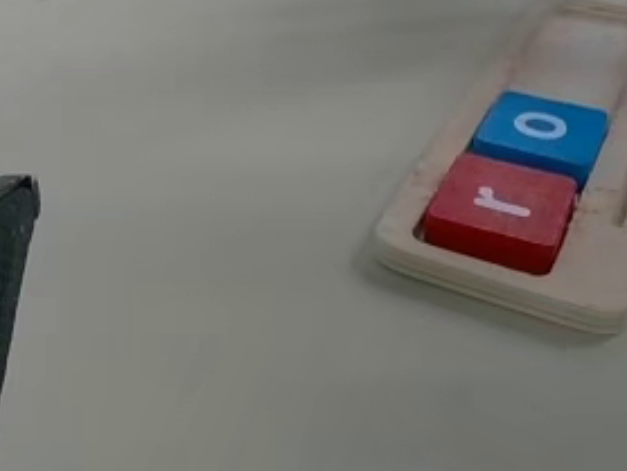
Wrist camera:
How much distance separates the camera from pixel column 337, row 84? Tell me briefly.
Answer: Somewhere near 31.9 cm.
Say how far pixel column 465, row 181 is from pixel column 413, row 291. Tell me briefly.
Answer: Roughly 3.8 cm in a straight line.
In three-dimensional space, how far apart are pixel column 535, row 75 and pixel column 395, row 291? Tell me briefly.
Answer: It's about 12.9 cm.
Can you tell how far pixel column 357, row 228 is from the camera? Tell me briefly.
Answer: Close to 25.5 cm.
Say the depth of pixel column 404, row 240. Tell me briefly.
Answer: 23.8 cm from the camera.
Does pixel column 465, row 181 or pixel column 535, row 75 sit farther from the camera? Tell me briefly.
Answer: Pixel column 535, row 75, by depth.
